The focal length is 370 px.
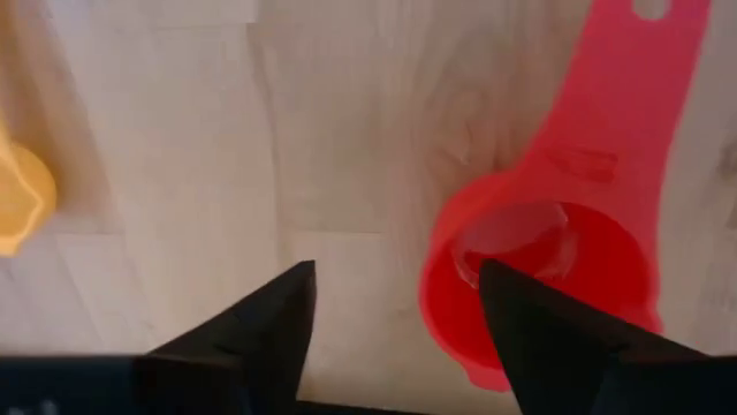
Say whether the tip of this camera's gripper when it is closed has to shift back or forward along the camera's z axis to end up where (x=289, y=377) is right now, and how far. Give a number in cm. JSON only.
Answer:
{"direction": "back", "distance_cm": 3.6}

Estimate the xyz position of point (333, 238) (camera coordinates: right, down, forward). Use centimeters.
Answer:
(-1.9, 1.3, 18.0)

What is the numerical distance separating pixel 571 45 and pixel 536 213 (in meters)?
0.066

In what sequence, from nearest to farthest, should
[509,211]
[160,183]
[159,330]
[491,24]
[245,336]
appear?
[245,336] → [491,24] → [509,211] → [160,183] → [159,330]

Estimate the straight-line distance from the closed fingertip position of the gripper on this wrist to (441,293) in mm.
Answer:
42

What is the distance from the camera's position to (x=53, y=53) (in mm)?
167

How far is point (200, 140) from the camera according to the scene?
171 millimetres

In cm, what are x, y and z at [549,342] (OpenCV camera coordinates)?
(3.4, 2.5, 7.2)

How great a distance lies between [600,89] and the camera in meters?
0.136

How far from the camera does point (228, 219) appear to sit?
18.6cm

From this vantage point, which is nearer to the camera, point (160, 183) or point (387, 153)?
point (387, 153)

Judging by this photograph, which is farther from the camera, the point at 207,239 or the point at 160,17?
the point at 207,239

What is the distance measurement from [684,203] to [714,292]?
0.151 feet

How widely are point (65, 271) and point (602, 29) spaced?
295 millimetres

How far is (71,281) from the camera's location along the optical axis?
0.726 ft

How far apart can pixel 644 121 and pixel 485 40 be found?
0.067 m

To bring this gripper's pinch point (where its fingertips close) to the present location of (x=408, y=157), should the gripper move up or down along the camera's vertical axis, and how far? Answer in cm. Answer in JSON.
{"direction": "up", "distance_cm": 4.2}

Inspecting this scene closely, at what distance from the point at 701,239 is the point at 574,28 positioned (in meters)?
0.102

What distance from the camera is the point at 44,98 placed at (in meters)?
0.177

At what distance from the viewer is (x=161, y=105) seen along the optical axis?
0.168 m

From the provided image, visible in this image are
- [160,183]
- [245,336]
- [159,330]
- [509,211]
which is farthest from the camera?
[159,330]

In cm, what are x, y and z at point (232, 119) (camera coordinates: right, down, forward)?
(-6.2, -4.1, 16.5)

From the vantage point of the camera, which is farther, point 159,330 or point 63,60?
point 159,330

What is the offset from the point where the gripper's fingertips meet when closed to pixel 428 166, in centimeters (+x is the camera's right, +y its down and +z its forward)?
(1.4, -3.8, 4.9)

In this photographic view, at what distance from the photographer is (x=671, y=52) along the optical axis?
0.129 meters

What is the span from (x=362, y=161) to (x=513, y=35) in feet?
0.248

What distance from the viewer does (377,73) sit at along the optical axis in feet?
0.485
